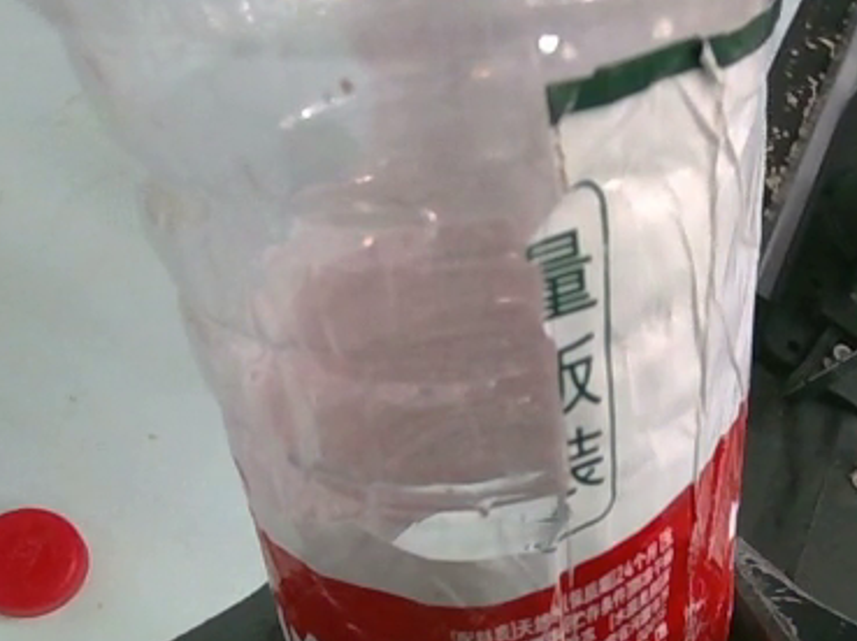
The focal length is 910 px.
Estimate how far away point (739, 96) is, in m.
0.070
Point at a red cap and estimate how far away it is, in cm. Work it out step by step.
Location: (31, 556)
Opposite edges: (26, 509), (26, 616)
Apparent size = 616 - 509 = 107 px
Physical size ≈ 3.1 cm
Depth = focal length · physical size / apparent size = 910 · 3.1 / 107 = 26.4 cm
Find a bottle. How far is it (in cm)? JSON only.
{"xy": [437, 114], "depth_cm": 5.9}
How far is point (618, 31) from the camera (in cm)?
6.1
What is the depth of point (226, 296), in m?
0.066
